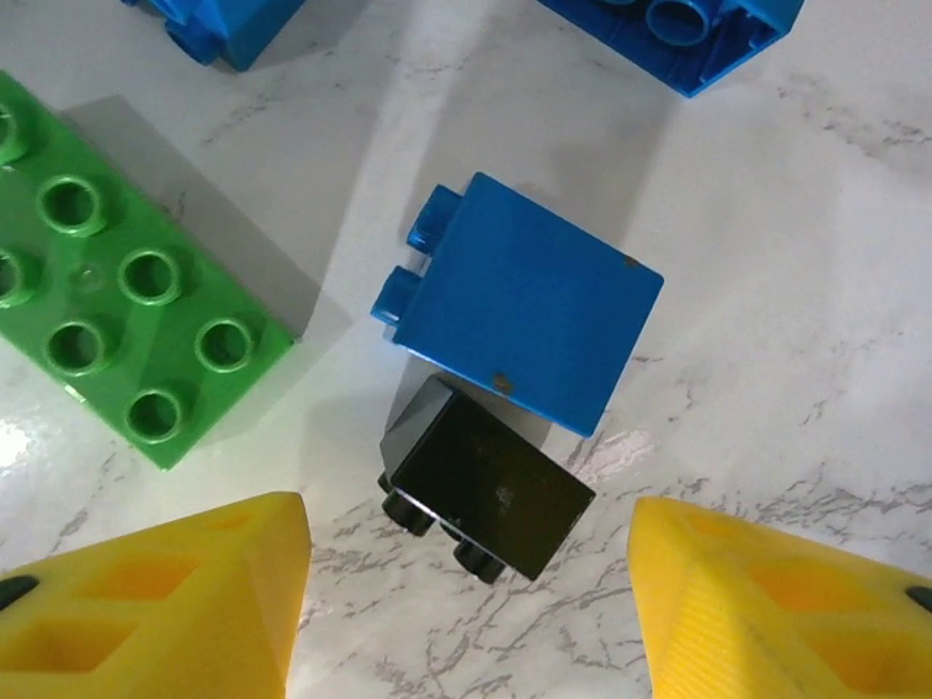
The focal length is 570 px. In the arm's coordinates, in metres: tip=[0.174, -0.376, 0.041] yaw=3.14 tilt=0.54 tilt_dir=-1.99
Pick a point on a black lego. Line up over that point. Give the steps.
Black lego: pixel (488, 497)
Where the gripper would land: (463, 516)
Offset right in the image ≈ 0.004 m
Offset up in the image ≈ 0.003 m
Image right, in the arm's axes = (cos(yaw), sin(yaw)) = (cos(3.14), sin(3.14)) = (-1.000, 0.002)
Image up, in the arm's axes = (-sin(yaw), cos(yaw)) = (-0.002, -1.000)
Move = offset right × image right + offset up × image up = 0.004 × (-1.000, 0.002) + 0.003 × (-0.002, -1.000) = (-0.004, -0.003) m
Goal = tip + move = (0.174, -0.376) + (-0.004, -0.003) = (0.170, -0.379) m
Distance to move = √((-0.004)² + (-0.003)²) = 0.005 m
Lined up already (within 0.02 m)? 0.005 < 0.02, so yes
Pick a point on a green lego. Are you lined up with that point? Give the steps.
Green lego: pixel (109, 293)
Where the gripper would land: (463, 516)
Offset right in the image ≈ -0.058 m
Offset up in the image ≈ 0.038 m
Image right, in the arm's axes = (cos(yaw), sin(yaw)) = (cos(3.14), sin(3.14)) = (-1.000, 0.002)
Image up, in the arm's axes = (-sin(yaw), cos(yaw)) = (-0.002, -1.000)
Move = offset right × image right + offset up × image up = -0.058 × (-1.000, 0.002) + 0.038 × (-0.002, -1.000) = (0.058, -0.038) m
Goal = tip + move = (0.174, -0.376) + (0.058, -0.038) = (0.232, -0.414) m
Distance to move = √(0.058² + (-0.038)²) = 0.069 m
Lined up (within 0.02 m)? 0.069 ≥ 0.02, so no
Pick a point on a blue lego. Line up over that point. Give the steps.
Blue lego: pixel (523, 300)
Where the gripper would land: (463, 516)
Offset right in the image ≈ 0.009 m
Offset up in the image ≈ 0.038 m
Image right, in the arm's axes = (cos(yaw), sin(yaw)) = (cos(3.14), sin(3.14)) = (-1.000, 0.002)
Image up, in the arm's axes = (-sin(yaw), cos(yaw)) = (-0.002, -1.000)
Move = offset right × image right + offset up × image up = 0.009 × (-1.000, 0.002) + 0.038 × (-0.002, -1.000) = (-0.009, -0.038) m
Goal = tip + move = (0.174, -0.376) + (-0.009, -0.038) = (0.165, -0.414) m
Distance to move = √((-0.009)² + (-0.038)²) = 0.039 m
Lined up already (within 0.02 m)? 0.039 ≥ 0.02, so no
